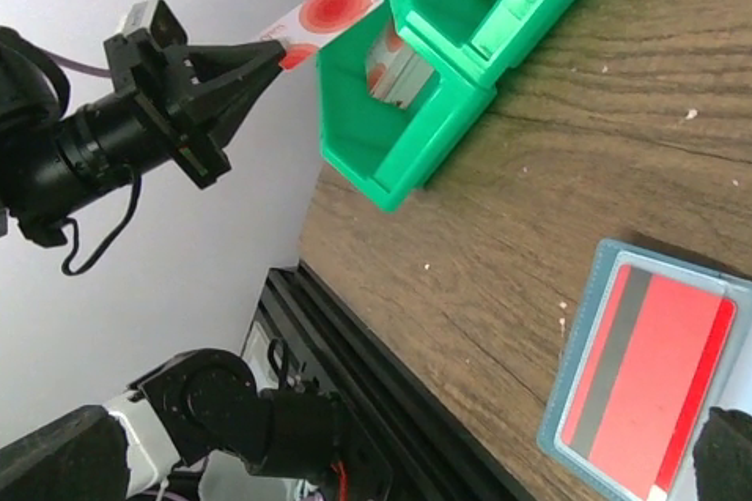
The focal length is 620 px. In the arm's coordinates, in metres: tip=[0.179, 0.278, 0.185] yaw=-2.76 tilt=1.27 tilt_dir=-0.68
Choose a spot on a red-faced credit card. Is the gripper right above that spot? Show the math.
Red-faced credit card: pixel (661, 334)
Going straight down, the gripper lands: right of the image
Offset right in the image ≈ -0.061 m
Offset up in the image ≈ 0.072 m
Image right, in the arm's axes = (cos(yaw), sin(yaw)) = (cos(-2.76), sin(-2.76)) = (-0.928, -0.372)
Image up, in the arm's axes = (-sin(yaw), cos(yaw)) = (0.372, -0.928)
Move = offset right × image right + offset up × image up = -0.061 × (-0.928, -0.372) + 0.072 × (0.372, -0.928) = (0.083, -0.044) m
New position = tip + move = (0.179, 0.278) + (0.083, -0.044) = (0.262, 0.234) m
Length of the move = √(0.083² + (-0.044)²) = 0.094 m
Lined up (within 0.02 m)? 0.094 ≥ 0.02, so no
